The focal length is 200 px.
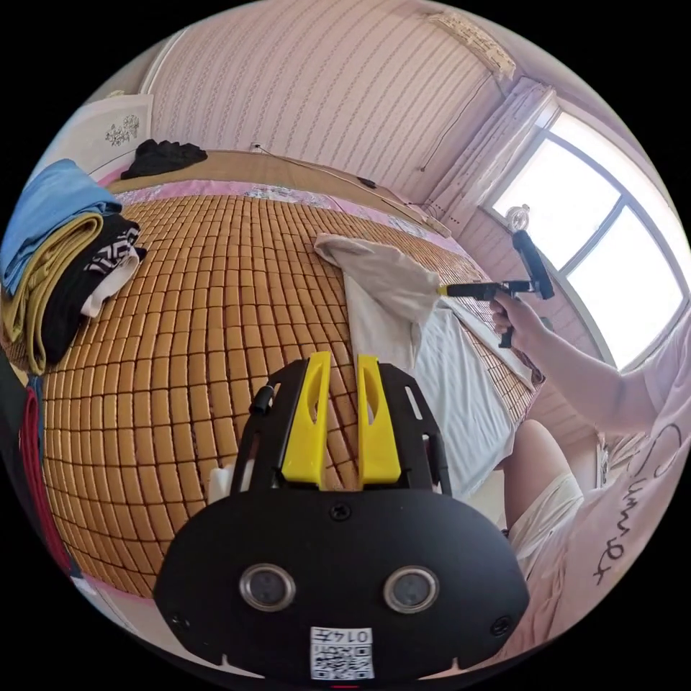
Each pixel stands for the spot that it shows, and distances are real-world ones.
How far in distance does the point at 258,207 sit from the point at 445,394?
66.3cm

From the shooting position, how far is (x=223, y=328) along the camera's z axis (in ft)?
0.787

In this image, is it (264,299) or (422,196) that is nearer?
(264,299)

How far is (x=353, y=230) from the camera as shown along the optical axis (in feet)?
1.891

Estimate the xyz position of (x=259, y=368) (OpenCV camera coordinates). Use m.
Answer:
(-0.107, 0.018, 0.231)

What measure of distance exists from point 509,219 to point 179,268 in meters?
2.311

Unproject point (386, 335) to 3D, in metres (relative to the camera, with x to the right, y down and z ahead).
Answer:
(0.066, -0.030, 0.350)

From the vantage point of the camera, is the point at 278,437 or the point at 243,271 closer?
the point at 278,437

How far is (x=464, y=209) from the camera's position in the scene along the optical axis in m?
1.440

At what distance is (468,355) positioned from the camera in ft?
1.413

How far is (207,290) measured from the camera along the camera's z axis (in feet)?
0.855

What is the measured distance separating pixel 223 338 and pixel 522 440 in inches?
27.85

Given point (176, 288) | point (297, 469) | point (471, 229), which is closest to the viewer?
point (297, 469)

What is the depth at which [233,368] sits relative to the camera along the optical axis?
217mm

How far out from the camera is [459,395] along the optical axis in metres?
0.345

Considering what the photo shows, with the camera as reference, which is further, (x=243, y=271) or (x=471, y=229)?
(x=471, y=229)

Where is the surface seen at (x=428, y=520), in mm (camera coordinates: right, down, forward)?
(22, 46, 42)

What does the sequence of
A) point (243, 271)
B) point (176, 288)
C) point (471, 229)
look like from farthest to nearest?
point (471, 229) > point (243, 271) > point (176, 288)

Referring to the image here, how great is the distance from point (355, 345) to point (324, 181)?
3.639 ft

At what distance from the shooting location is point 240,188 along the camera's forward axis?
511 millimetres

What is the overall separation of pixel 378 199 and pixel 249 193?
86.0 centimetres

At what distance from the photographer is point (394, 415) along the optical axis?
3.19 inches

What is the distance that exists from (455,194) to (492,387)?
2.042m
